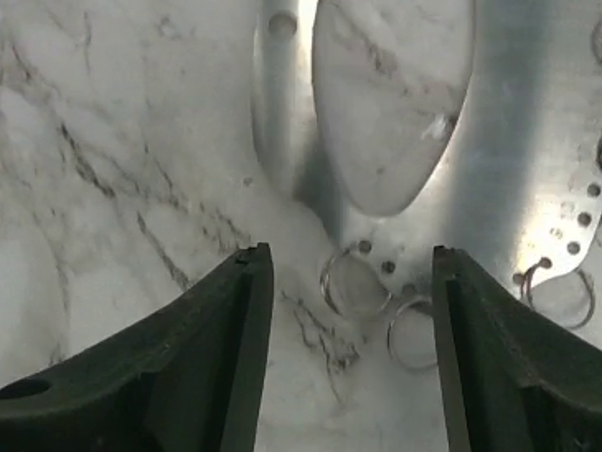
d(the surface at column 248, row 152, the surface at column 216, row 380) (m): 0.117
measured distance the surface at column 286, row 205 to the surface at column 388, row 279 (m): 0.041
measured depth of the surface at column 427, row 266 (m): 0.204
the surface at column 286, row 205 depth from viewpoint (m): 0.212
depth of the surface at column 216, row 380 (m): 0.108
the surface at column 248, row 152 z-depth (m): 0.214
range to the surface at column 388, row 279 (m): 0.206
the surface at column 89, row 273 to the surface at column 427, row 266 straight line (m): 0.111
